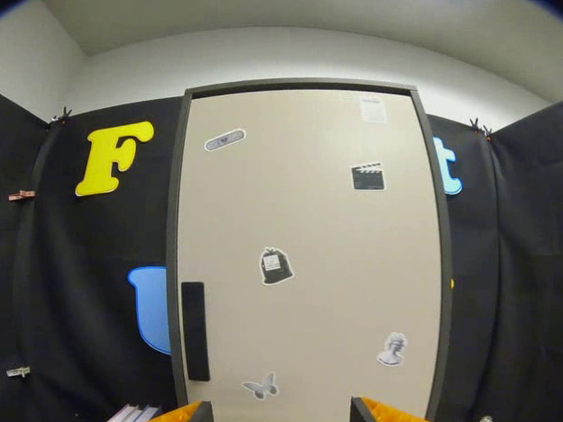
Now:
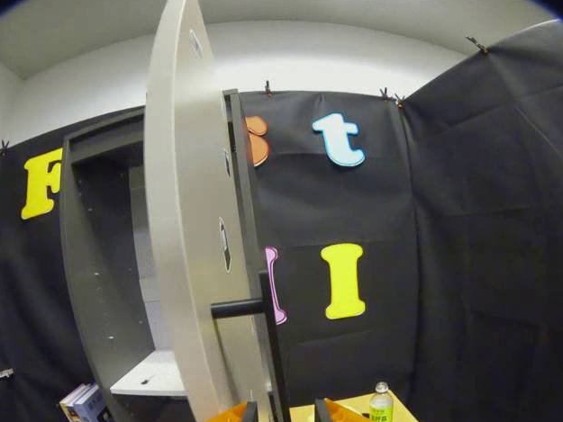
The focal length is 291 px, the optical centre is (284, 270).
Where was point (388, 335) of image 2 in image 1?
[460, 370]
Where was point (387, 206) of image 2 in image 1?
[477, 239]
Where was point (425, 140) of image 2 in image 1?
[515, 177]
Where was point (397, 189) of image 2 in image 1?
[485, 223]
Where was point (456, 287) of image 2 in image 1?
[529, 324]
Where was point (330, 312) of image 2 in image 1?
hidden
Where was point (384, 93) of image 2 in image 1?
[474, 123]
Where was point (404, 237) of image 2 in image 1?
[489, 271]
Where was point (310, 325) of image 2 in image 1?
hidden
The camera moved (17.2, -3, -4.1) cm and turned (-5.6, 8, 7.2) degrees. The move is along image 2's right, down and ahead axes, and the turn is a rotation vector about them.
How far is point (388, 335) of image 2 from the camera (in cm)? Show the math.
Same point in image 1: (460, 370)
Lens distortion: too large to triangulate
Depth by eye ~ 104.3 cm
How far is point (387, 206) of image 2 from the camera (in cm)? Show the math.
Same point in image 1: (477, 239)
Lens distortion: too large to triangulate
Depth by eye ~ 99.9 cm
